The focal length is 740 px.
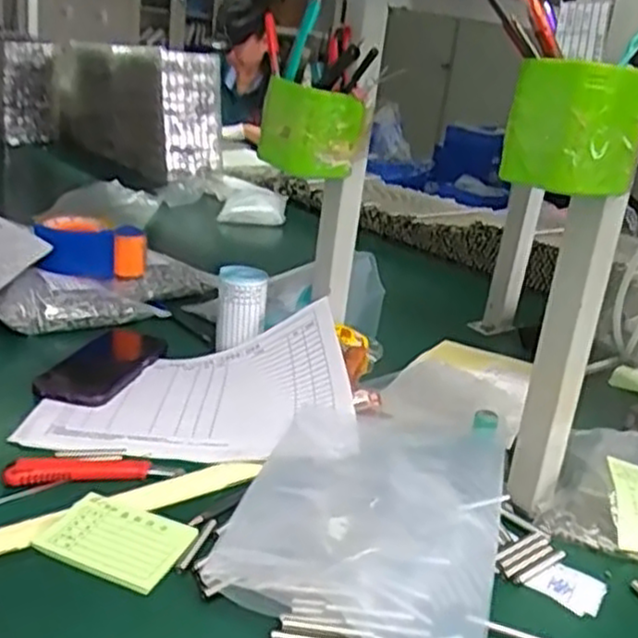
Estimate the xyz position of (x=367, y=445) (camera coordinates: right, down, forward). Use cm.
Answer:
(4.5, 11.6, 68.4)

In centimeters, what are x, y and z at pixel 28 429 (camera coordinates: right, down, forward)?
(-26.3, 10.0, 67.4)

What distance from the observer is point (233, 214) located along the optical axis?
152.1cm

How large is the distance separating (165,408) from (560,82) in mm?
476

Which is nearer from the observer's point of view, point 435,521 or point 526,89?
point 526,89

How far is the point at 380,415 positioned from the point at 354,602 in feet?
0.947

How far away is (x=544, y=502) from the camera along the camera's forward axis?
63.8cm

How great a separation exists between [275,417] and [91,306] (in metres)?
0.336

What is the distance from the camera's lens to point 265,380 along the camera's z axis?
78.3cm

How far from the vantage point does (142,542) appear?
0.540m

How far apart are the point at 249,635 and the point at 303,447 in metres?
0.211

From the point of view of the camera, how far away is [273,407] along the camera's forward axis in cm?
73.1

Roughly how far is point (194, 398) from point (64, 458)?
168 mm

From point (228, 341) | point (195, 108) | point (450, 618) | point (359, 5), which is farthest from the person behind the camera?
point (195, 108)

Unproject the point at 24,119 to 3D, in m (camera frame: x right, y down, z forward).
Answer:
(-0.868, -0.588, 2.192)

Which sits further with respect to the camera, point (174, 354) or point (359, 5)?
point (174, 354)

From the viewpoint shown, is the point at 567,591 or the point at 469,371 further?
the point at 469,371

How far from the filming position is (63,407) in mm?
727

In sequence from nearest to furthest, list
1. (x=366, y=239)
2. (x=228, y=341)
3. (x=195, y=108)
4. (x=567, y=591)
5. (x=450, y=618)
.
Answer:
(x=450, y=618) < (x=567, y=591) < (x=228, y=341) < (x=366, y=239) < (x=195, y=108)

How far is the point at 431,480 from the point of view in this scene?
644mm

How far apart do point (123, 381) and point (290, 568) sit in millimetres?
351

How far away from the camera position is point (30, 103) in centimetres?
226.3

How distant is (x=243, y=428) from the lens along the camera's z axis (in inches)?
27.89
